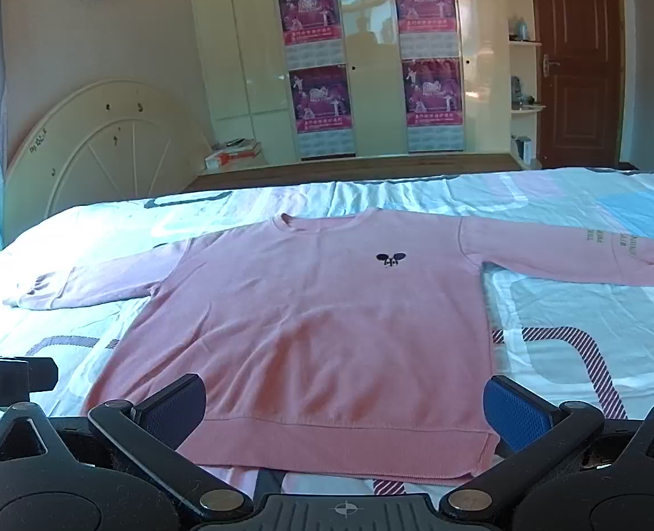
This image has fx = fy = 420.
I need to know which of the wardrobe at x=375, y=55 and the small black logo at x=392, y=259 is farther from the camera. The wardrobe
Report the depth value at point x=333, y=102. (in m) Approx. 2.722m
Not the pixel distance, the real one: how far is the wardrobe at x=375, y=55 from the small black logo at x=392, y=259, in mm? Approx. 2344mm
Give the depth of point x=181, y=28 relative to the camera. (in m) Approx. 2.351m
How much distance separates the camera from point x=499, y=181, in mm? Approx. 868mm
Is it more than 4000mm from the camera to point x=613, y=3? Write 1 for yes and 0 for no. 0
